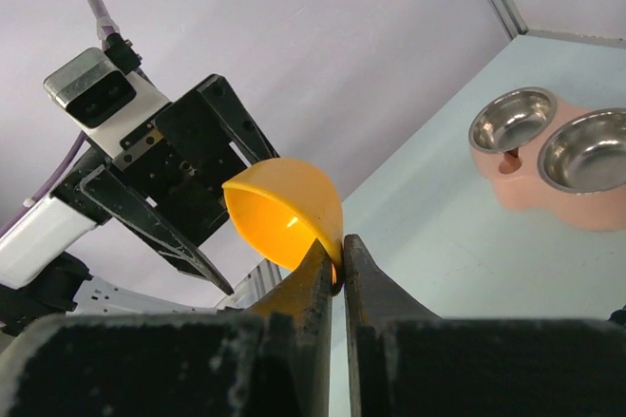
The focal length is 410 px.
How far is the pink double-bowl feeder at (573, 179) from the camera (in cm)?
53.7
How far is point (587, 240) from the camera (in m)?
0.481
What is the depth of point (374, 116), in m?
0.871
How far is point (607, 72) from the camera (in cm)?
62.3
